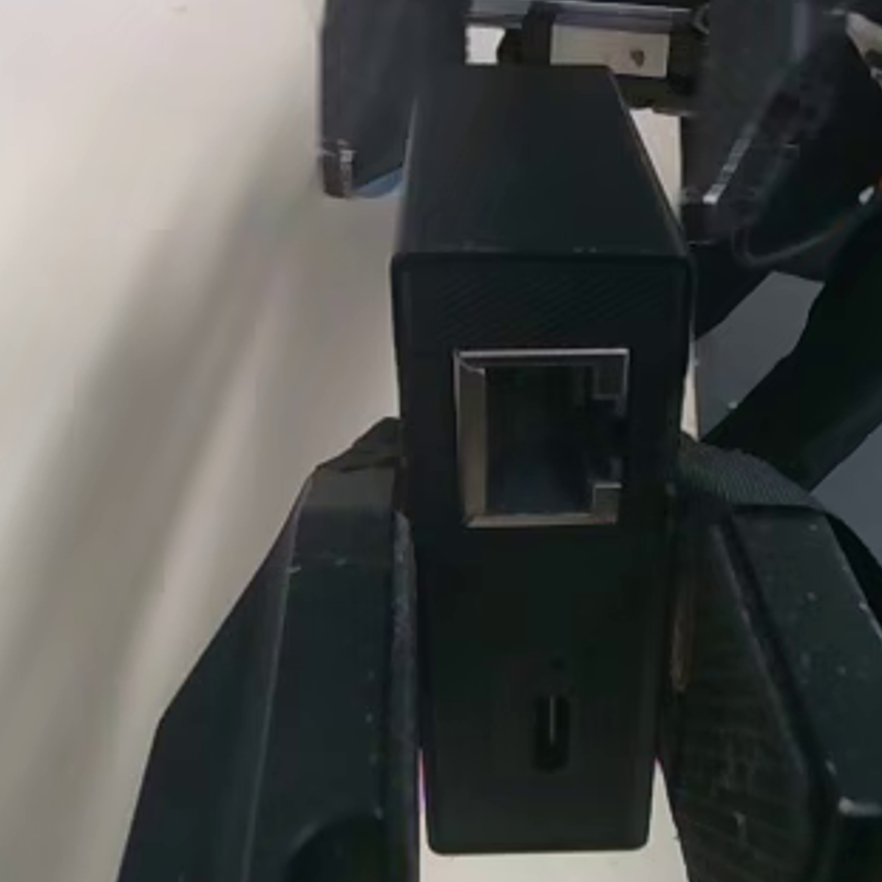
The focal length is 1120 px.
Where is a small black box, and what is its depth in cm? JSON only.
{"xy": [540, 268], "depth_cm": 7.4}
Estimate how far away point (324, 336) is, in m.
0.29
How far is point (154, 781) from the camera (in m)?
0.06
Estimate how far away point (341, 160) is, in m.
0.12
